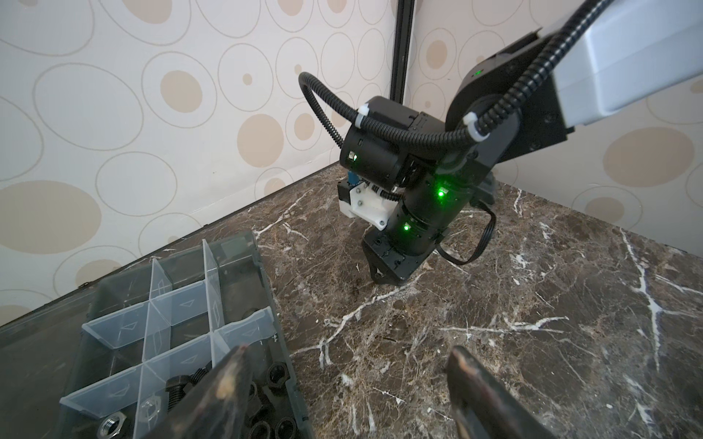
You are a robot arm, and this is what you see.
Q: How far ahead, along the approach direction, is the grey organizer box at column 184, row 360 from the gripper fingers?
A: 10.7cm more.
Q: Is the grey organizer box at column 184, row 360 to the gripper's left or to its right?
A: Left!
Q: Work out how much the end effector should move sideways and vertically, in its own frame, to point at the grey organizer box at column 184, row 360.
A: Move 17.4cm to the left and 15.7cm down.
